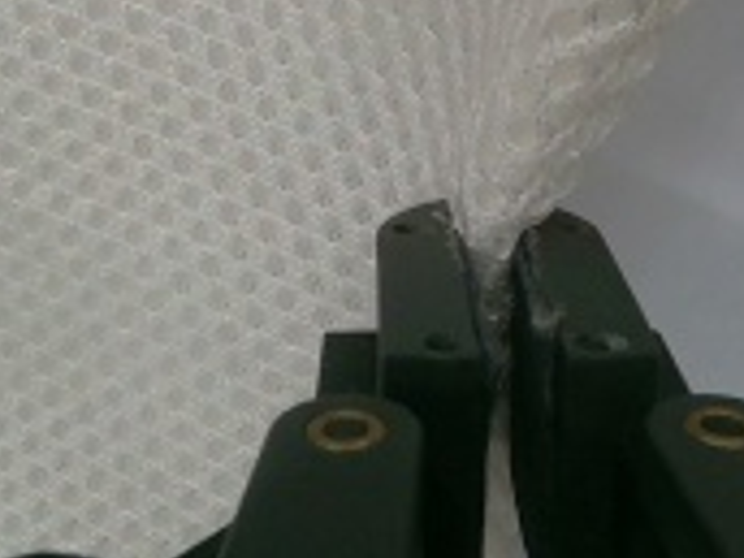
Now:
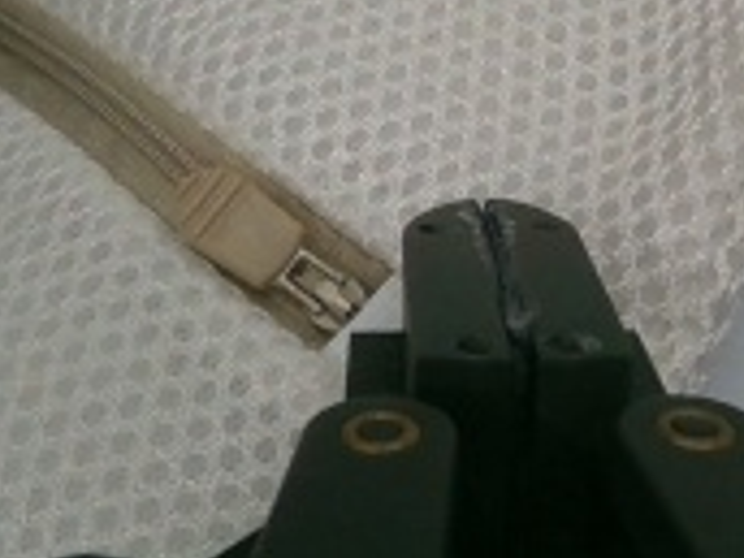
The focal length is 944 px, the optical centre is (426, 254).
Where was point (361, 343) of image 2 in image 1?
on the gripper
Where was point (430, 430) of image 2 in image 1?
on the gripper
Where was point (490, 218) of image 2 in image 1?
on the gripper
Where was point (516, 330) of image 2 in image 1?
on the gripper
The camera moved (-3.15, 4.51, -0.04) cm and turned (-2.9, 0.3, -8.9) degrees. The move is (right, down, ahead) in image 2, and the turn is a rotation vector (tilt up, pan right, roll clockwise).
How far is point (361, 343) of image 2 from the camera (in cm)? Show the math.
Match in image 1: it moves with the camera, so can't triangulate
Depth ~ 8.7 cm
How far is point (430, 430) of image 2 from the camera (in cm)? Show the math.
Match in image 1: it moves with the camera, so can't triangulate
Depth ~ 6.9 cm
